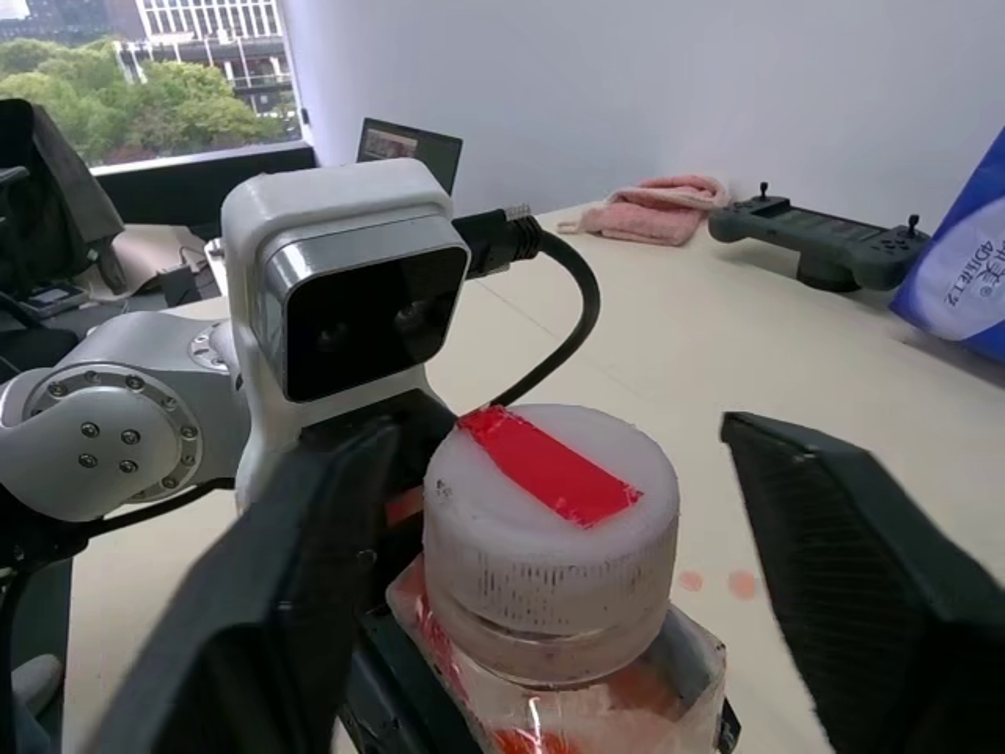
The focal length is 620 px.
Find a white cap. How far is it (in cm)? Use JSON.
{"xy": [550, 581], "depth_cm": 8.5}
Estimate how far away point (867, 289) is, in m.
0.647
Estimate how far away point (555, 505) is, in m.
0.091
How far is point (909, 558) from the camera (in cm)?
6.3
